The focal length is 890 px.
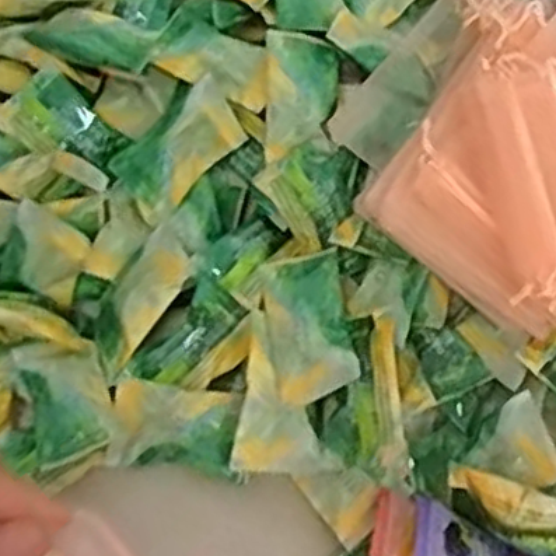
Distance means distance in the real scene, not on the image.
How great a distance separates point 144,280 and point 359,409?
0.122 metres

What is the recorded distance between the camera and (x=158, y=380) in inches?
17.51

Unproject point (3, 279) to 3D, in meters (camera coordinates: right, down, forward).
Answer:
(-0.140, -0.001, 0.476)

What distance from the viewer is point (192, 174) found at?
45.8 centimetres

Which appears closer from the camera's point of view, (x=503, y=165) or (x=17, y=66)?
(x=503, y=165)

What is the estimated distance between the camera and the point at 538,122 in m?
0.410

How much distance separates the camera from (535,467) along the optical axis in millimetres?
408

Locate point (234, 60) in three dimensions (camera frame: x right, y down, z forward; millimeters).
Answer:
(-22, -111, 447)

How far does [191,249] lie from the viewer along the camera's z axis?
0.449 m

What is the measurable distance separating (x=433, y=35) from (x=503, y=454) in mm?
222

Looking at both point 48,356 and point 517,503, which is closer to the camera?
point 517,503

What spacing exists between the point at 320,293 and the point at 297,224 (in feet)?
0.123

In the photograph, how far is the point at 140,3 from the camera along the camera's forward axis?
466 mm

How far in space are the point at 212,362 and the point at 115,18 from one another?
7.17 inches

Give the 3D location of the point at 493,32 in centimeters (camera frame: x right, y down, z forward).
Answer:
(11.1, -12.6, 44.0)

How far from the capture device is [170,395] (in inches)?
17.36

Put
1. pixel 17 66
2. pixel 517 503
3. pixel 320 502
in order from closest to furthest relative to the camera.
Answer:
pixel 517 503
pixel 320 502
pixel 17 66

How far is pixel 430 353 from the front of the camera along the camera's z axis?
0.420 metres

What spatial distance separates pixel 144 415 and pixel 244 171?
0.129m

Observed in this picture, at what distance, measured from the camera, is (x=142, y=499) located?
0.436 m

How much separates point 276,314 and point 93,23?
177 millimetres

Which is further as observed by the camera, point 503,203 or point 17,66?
point 17,66

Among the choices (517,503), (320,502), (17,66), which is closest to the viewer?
(517,503)
